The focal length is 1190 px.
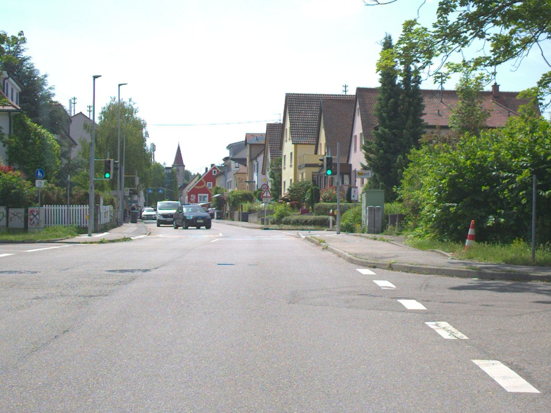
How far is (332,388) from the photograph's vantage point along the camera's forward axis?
918 centimetres

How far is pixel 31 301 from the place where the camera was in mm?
16074

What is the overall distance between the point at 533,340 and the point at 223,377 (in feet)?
13.6

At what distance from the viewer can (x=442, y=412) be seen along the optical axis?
827 centimetres

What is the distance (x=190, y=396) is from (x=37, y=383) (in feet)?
4.08

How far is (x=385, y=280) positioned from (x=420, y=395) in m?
11.4

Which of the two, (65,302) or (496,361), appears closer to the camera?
(496,361)

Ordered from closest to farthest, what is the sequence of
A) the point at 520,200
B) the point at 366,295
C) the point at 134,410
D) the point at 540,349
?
the point at 134,410 → the point at 540,349 → the point at 366,295 → the point at 520,200

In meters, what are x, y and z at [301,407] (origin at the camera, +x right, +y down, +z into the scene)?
(0.18, 1.41, 8.43)

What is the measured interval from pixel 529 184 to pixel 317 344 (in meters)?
17.4

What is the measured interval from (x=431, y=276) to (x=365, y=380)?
12.0 m

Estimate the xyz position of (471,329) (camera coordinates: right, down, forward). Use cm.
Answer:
(219, 137, 1336)

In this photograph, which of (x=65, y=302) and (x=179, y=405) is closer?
(x=179, y=405)

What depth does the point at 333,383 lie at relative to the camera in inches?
371

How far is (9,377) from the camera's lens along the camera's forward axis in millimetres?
9500

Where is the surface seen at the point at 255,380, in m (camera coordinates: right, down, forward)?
(-0.16, 1.37, 9.47)

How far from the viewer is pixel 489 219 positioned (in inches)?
1141

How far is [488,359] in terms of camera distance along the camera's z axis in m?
11.0

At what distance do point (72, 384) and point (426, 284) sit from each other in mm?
11260

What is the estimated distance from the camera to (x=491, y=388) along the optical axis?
9.42 metres

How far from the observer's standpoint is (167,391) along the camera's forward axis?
8937mm

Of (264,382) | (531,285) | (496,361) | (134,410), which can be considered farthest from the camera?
(531,285)

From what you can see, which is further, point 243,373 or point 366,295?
point 366,295
